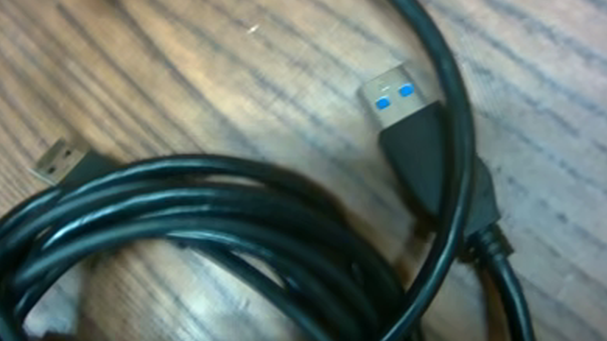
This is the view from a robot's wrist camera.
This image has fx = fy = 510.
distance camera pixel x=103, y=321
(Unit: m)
roughly 0.123 m

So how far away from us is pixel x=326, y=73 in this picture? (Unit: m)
roughly 0.122 m

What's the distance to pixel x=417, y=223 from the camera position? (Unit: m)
roughly 0.117 m

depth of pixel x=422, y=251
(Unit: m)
roughly 0.116 m

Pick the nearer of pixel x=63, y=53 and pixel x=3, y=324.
pixel x=3, y=324

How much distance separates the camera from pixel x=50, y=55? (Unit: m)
roughly 0.134 m

